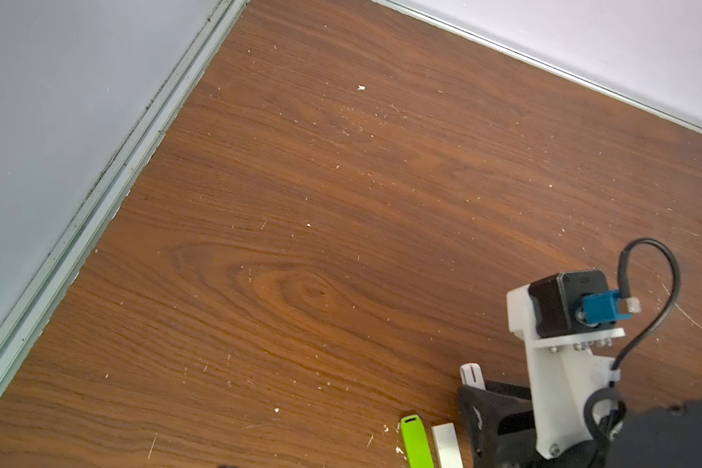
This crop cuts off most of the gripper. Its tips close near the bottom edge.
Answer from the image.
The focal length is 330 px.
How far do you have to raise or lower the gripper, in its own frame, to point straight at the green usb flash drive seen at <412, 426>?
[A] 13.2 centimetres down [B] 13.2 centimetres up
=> [A]
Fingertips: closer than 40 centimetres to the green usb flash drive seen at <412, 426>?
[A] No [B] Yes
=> [B]
